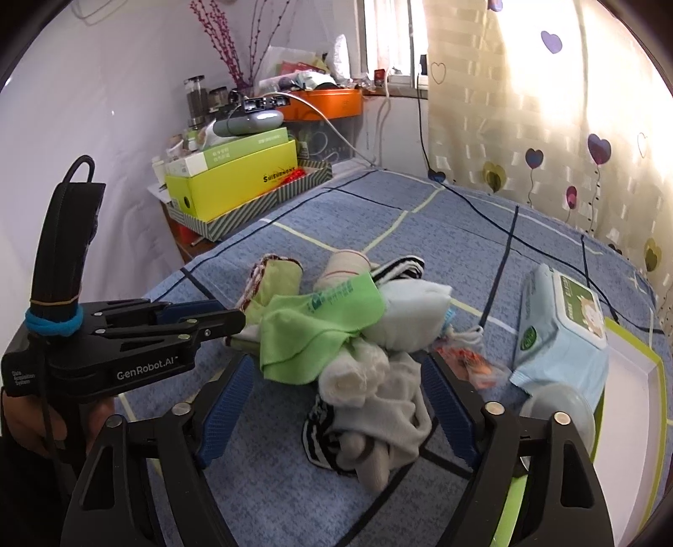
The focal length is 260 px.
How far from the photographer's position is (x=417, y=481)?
0.137m

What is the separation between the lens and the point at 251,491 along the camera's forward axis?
0.437 feet

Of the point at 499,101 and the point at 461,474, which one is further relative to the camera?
the point at 499,101

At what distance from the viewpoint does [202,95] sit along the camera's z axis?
689mm

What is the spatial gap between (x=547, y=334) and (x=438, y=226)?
253 mm

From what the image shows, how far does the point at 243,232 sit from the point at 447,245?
0.307 m

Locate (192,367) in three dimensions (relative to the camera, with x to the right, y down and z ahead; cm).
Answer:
(-7.7, 4.3, 11.9)

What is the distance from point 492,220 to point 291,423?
0.447 meters

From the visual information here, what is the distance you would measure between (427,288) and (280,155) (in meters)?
0.481

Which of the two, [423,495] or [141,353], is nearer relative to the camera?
[141,353]

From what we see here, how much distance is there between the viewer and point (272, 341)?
0.193m

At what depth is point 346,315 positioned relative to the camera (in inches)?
6.97

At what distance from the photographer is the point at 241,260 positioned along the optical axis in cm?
32.6

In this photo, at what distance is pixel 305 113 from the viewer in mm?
505

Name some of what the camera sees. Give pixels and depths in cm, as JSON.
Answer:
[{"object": "green cloth", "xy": [320, 324], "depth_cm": 17.4}]

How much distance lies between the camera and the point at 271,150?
0.479 meters

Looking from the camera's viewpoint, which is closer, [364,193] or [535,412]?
[535,412]

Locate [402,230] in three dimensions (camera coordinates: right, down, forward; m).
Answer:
(0.100, -0.083, 0.370)
